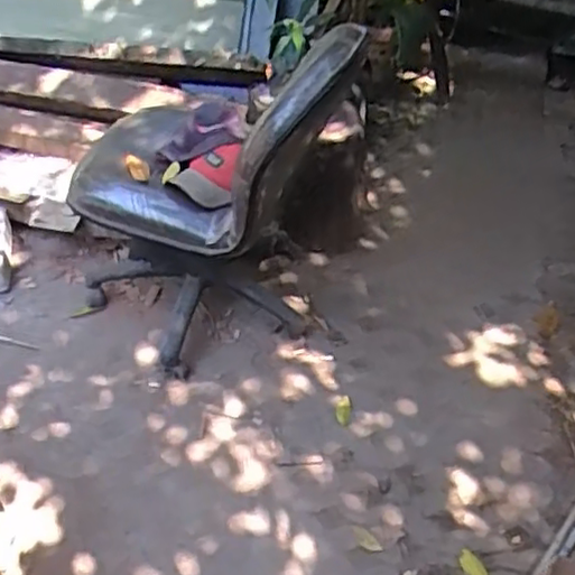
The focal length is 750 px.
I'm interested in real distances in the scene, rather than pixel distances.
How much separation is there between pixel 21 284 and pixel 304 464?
909 mm

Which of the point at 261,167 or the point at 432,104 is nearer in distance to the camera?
the point at 261,167

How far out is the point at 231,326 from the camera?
1.915 metres

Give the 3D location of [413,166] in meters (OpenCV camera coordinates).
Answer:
(0.418, -0.408, 2.596)

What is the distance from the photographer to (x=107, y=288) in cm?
194.5

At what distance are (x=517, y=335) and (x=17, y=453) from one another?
4.074ft

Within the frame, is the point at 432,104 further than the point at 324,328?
Yes

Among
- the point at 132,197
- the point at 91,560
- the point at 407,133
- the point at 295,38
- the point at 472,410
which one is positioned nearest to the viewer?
the point at 91,560

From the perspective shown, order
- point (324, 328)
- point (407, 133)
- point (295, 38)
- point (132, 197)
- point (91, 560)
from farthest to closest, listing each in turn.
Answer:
1. point (407, 133)
2. point (295, 38)
3. point (324, 328)
4. point (132, 197)
5. point (91, 560)

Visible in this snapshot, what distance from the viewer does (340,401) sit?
5.760ft

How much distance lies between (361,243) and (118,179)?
792mm

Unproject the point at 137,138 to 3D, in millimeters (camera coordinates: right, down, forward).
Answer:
(-363, -359, 1778)

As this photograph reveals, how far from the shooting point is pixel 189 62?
97.02 inches

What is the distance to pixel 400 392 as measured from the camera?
70.70 inches

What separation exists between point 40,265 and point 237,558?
1.034 meters

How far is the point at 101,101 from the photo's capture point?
2285 mm

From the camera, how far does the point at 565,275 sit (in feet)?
7.138

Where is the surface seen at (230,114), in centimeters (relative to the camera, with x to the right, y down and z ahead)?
(-13.2, -39.0, 169.7)

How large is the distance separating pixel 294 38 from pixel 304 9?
10.0cm

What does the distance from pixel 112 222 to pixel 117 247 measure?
431 millimetres

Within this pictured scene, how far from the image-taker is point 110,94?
7.989 ft

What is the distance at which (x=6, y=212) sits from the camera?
6.570ft

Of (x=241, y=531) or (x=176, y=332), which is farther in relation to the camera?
(x=176, y=332)
